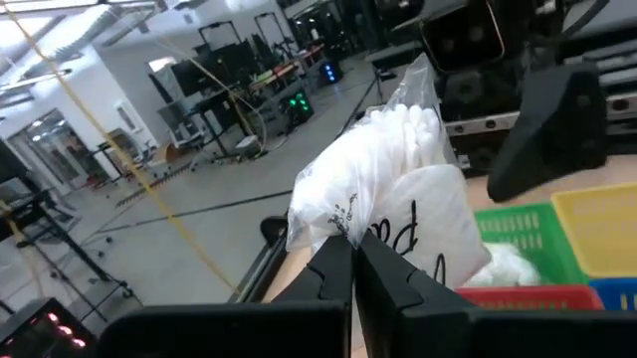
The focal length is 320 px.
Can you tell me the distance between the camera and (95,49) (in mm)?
4815

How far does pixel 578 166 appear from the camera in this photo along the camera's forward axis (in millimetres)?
171

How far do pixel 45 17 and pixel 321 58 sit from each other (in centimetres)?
397.1

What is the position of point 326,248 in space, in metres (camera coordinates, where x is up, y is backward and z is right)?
(-0.018, -0.088, 0.002)

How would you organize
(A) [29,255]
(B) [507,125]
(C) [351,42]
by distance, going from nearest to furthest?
(B) [507,125] → (A) [29,255] → (C) [351,42]

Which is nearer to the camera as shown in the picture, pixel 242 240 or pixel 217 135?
pixel 242 240

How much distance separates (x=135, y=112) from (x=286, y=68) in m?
2.593

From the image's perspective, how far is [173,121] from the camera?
4847mm

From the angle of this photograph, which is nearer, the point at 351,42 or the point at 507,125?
the point at 507,125

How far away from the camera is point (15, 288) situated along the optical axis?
108.59 inches

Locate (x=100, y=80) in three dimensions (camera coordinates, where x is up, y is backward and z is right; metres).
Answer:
(1.596, -4.982, -3.451)

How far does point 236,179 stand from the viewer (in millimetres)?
3899

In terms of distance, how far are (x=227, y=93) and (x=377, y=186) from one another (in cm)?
473.3

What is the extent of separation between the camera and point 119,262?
10.404ft

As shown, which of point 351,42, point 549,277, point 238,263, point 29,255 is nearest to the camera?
point 549,277

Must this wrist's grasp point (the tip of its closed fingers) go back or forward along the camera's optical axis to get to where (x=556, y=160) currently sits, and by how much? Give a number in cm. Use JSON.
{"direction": "forward", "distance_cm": 5.5}

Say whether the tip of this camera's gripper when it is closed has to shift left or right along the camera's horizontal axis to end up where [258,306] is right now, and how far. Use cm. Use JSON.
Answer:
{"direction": "left", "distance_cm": 1.7}

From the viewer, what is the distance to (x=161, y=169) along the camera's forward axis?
534.1 centimetres

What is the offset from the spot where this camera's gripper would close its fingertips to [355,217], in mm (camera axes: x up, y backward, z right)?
(8, 7, 1)

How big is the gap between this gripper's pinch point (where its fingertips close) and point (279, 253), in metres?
0.431

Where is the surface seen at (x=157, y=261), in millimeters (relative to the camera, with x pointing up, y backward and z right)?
(-699, -2841, -1448)

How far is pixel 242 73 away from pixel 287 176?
2172 mm

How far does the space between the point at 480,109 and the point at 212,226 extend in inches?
119.57

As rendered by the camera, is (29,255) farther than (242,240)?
Yes

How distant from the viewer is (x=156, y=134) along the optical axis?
5346mm

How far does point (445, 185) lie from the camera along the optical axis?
0.117 m

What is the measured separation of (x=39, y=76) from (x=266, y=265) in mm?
6099
